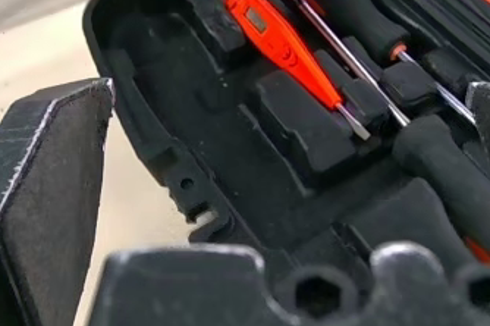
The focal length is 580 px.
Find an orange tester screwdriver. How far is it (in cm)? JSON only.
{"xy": [261, 18], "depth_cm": 26.7}
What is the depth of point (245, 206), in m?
0.222
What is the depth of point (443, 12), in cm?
26.5
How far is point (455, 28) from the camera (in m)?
0.254
